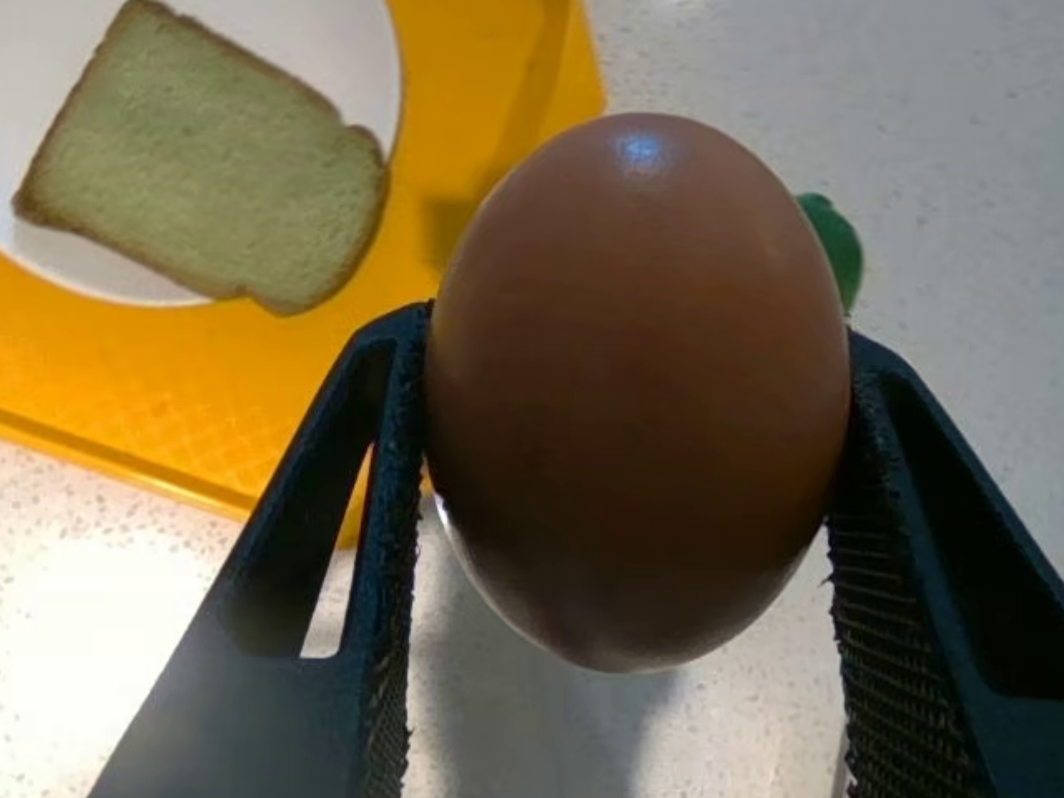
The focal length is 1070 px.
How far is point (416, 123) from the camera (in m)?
0.495
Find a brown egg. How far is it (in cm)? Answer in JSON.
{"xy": [639, 334], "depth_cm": 9.7}
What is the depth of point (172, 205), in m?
0.438
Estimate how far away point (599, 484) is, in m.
0.100
